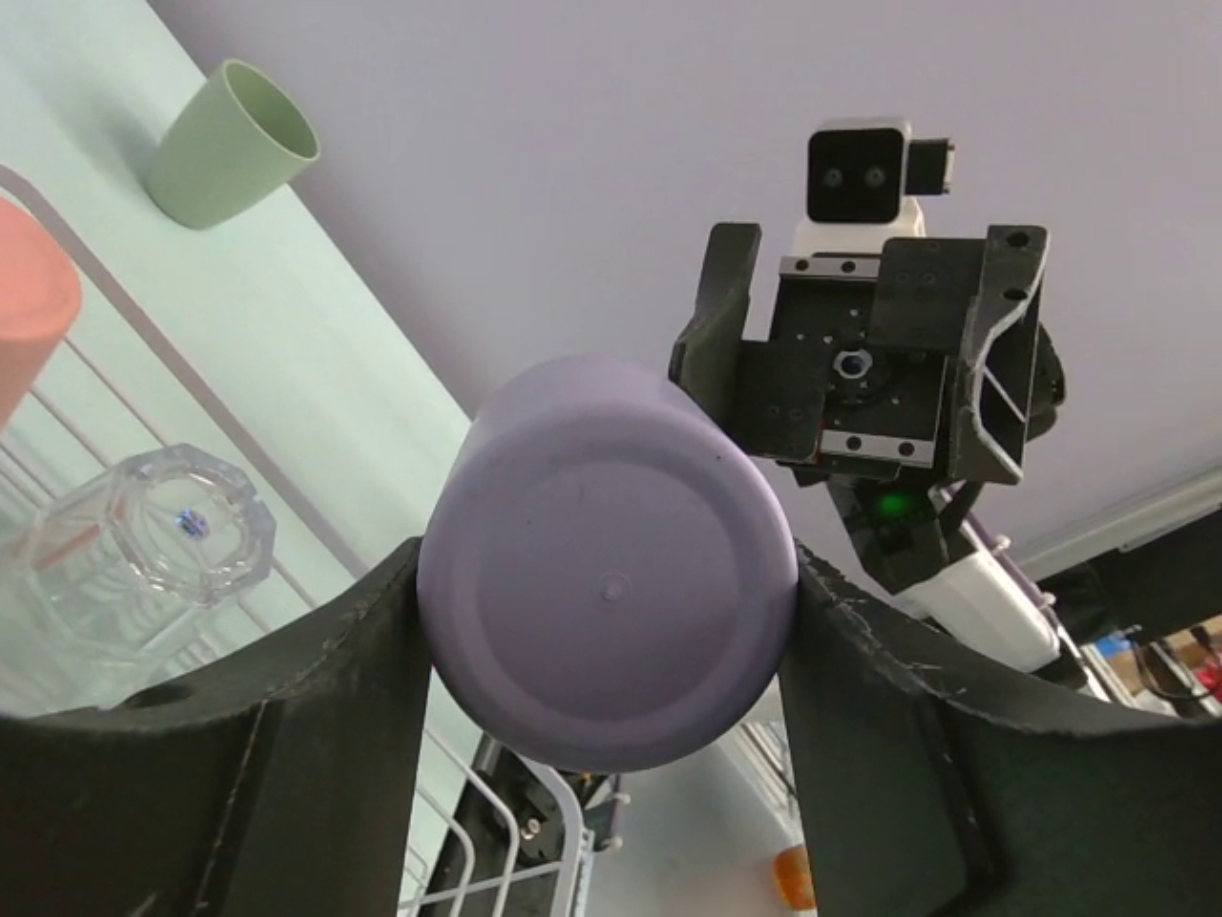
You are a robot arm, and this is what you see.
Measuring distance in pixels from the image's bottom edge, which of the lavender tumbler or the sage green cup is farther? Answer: The sage green cup
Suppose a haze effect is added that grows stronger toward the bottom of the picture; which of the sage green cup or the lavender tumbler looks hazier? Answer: The lavender tumbler
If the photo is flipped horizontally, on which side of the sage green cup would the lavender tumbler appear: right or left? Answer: Left
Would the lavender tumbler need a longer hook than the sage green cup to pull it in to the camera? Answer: No
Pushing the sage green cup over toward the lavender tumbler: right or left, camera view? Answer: Right
